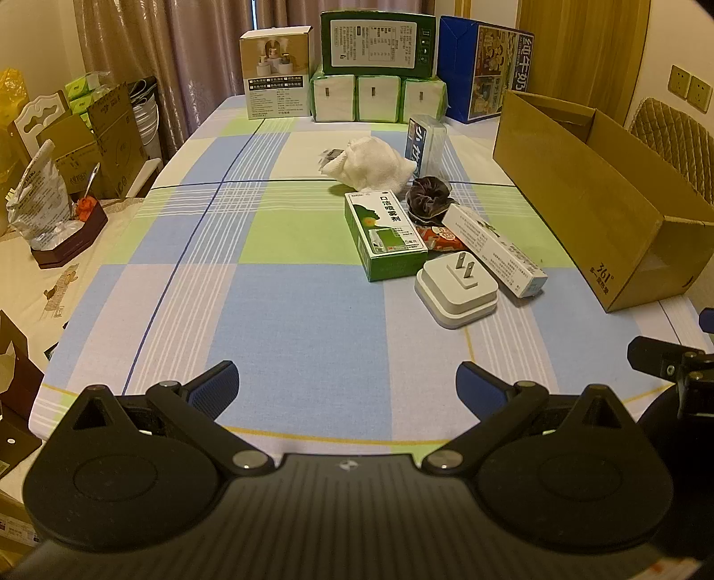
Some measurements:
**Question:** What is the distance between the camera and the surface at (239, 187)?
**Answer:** The depth is 0.446 m.

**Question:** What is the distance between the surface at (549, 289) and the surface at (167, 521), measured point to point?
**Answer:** Estimated: 0.370 m.

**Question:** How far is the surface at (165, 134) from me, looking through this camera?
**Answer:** Roughly 1.456 m from the viewpoint.

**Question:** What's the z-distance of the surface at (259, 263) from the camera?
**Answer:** About 0.339 m from the camera.

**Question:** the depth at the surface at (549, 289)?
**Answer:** Around 0.313 m.

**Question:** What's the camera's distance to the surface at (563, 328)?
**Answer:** 0.277 m from the camera.

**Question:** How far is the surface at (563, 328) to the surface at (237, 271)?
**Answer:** Looks like 0.335 m.

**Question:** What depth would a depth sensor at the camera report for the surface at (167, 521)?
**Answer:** Maybe 0.039 m.

